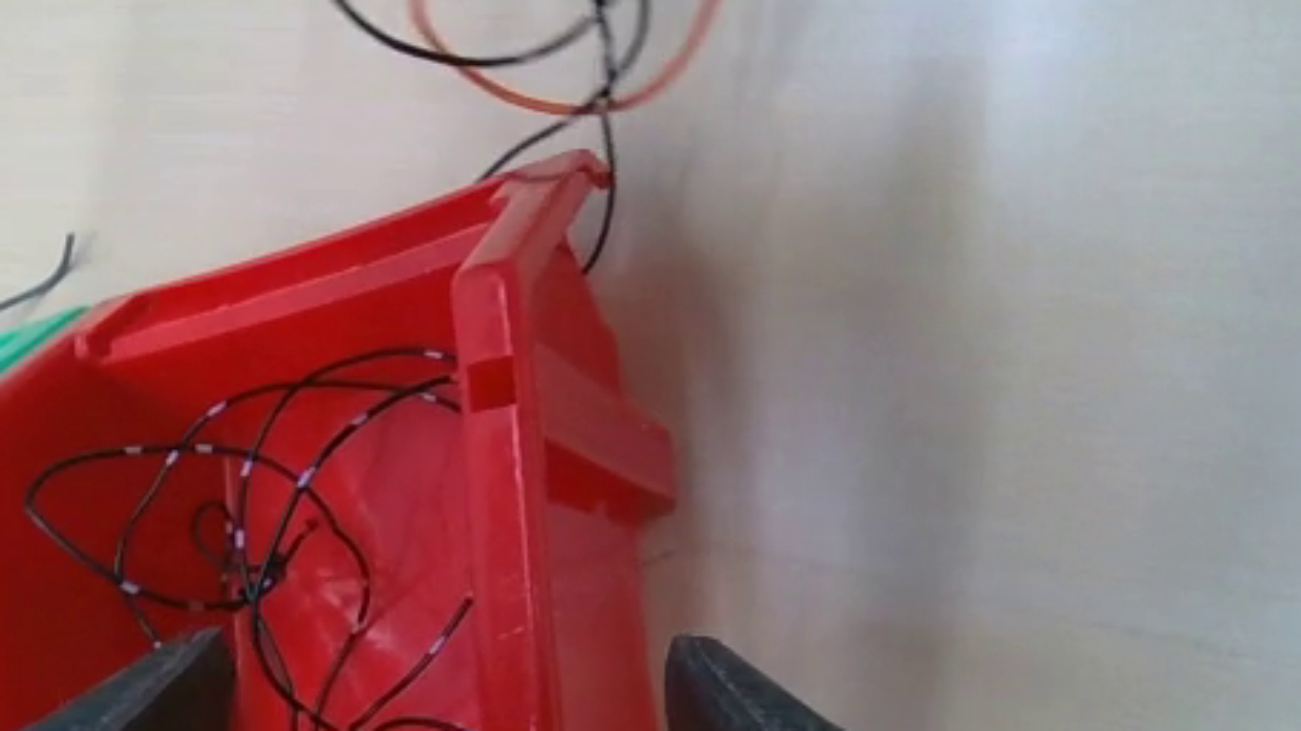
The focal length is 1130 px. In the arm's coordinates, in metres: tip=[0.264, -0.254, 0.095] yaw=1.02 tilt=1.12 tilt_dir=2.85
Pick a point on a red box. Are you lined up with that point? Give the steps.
Red box: pixel (517, 500)
Spot straight below the gripper: (477, 657)
Offset right in the image ≈ 0.007 m
Offset up in the image ≈ 0.022 m
Image right, in the arm's axes = (cos(yaw), sin(yaw)) = (cos(1.02), sin(1.02)) = (0.523, 0.852)
Image up, in the arm's axes = (-sin(yaw), cos(yaw)) = (-0.852, 0.523)
Move = offset right · image right + offset up · image up = 0.007 · (0.523, 0.852) + 0.022 · (-0.852, 0.523) = (-0.015, 0.017) m
Goal = tip + move = (0.264, -0.254) + (-0.015, 0.017) = (0.249, -0.237) m
Length of the move = √((-0.015)² + 0.017²) = 0.023 m
Lined up (within 0.02 m)? 0.023 ≥ 0.02, so no
